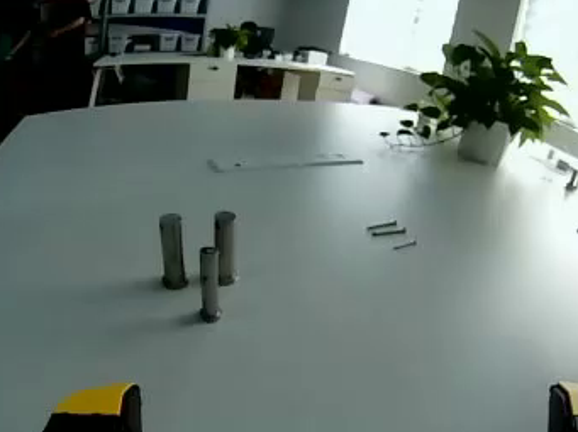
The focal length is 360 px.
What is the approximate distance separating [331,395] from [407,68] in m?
3.670

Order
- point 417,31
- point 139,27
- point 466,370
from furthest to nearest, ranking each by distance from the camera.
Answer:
1. point 139,27
2. point 417,31
3. point 466,370

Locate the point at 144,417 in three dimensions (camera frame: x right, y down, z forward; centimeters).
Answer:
(-9.2, 11.9, 18.1)

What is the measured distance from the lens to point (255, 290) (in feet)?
0.993

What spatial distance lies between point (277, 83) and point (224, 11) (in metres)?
2.101

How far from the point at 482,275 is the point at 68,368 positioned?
417 millimetres

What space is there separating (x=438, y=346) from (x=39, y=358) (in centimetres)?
31.1

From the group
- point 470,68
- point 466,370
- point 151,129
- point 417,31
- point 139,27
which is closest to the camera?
point 466,370

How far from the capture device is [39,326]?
0.220m

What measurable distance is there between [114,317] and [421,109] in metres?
0.829

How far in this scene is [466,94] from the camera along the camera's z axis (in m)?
0.789

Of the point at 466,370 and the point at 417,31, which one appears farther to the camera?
the point at 417,31

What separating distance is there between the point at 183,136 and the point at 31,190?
1.022 feet

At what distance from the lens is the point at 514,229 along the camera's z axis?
20.03 inches

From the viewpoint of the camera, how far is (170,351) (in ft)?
0.755

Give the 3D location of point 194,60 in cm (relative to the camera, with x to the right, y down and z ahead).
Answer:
(-77.3, -122.0, 258.8)

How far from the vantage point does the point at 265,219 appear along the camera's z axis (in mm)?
414

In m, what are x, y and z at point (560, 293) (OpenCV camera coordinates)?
(0.342, 0.097, 0.355)

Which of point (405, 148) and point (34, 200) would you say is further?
point (405, 148)

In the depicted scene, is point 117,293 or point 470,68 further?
point 470,68

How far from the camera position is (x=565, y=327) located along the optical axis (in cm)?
29.8

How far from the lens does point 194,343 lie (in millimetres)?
242

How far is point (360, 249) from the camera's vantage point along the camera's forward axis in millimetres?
386
